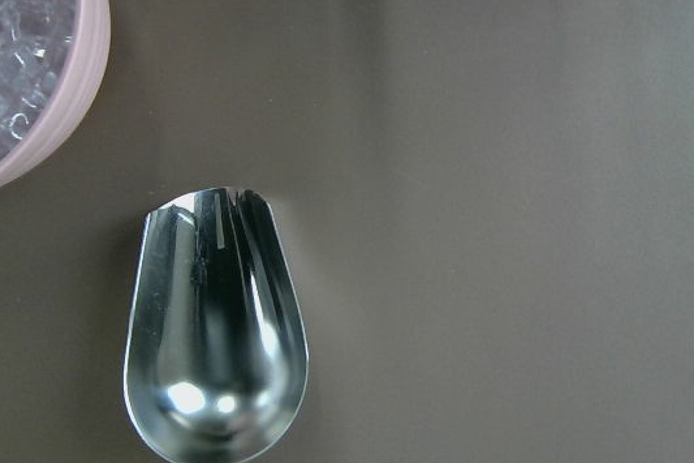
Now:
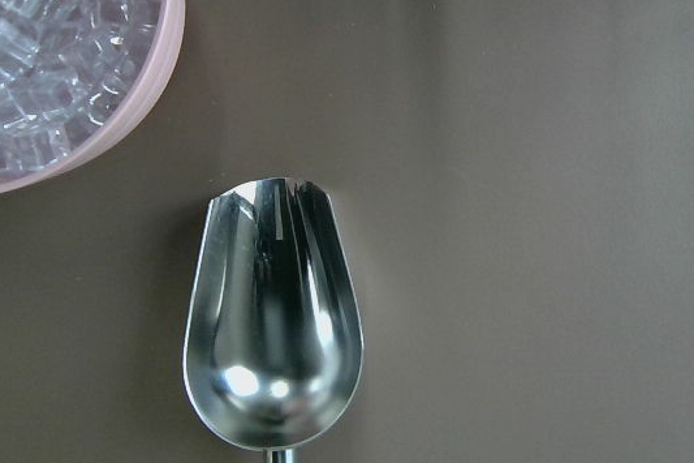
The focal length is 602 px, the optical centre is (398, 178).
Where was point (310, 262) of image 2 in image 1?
[253, 273]
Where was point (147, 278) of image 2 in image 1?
[89, 296]
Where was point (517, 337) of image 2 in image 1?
[470, 339]
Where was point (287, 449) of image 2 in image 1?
out of view
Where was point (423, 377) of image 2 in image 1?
[376, 385]
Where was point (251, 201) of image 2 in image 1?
[192, 212]
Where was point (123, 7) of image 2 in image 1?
[47, 18]
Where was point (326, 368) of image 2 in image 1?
[274, 380]
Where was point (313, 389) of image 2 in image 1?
[261, 402]
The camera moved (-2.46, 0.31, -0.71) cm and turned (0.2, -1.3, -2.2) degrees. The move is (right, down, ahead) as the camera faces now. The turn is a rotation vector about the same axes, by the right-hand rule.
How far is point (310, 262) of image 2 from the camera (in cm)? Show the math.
Same point in image 1: (253, 273)
Lens distortion: small
Without the rotation = (253, 273) rotated by (-0.2, 1.3, 2.2) degrees = (264, 269)
Parallax in x = 264 - 310 = -46 px
Pixels from centre = 264 - 398 = -134 px
Depth = (focal length * move right - pixels from centre * move ahead) / parallax = (602 * (-2.46) - (-134) * (-0.71)) / (-46) = (-1480.92 - 95.14) / (-46) = -1576.06 / (-46) = 34.3 cm
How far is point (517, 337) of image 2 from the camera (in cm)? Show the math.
Same point in image 1: (470, 339)
Lens distortion: small
Without the rotation = (470, 339) rotated by (-0.2, 1.3, 2.2) degrees = (478, 345)
Parallax in x = 478 - 517 = -39 px
Pixels from centre = 478 - 398 = 80 px
Depth = (focal length * move right - pixels from centre * move ahead) / parallax = (602 * (-2.46) - 80 * (-0.71)) / (-39) = (-1480.92 - (-56.8)) / (-39) = -1424.12 / (-39) = 36.5 cm
